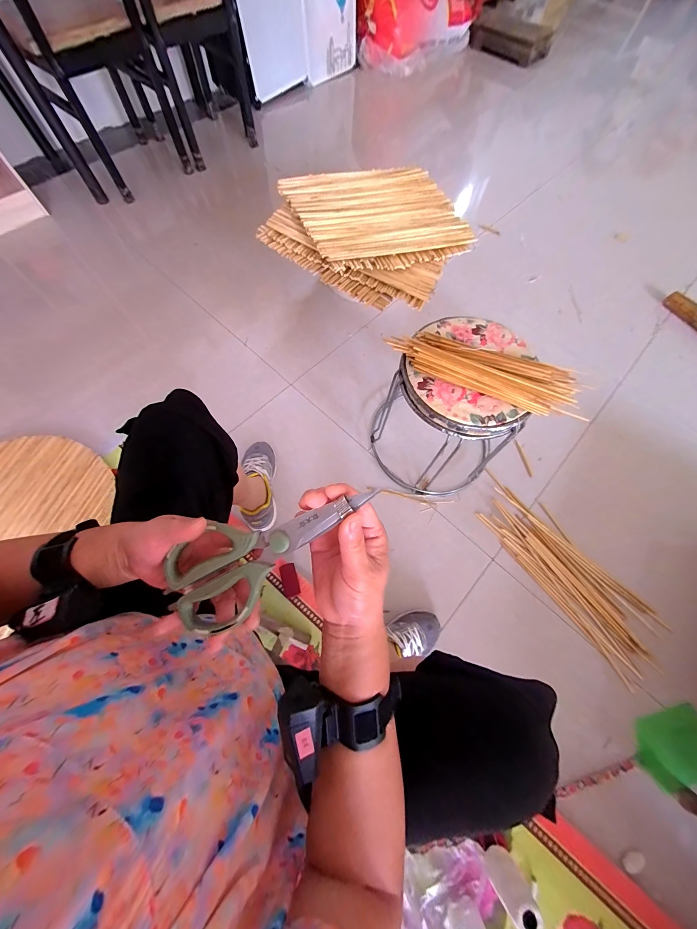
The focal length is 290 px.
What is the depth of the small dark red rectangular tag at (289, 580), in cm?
73.7
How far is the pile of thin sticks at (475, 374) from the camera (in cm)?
57.8
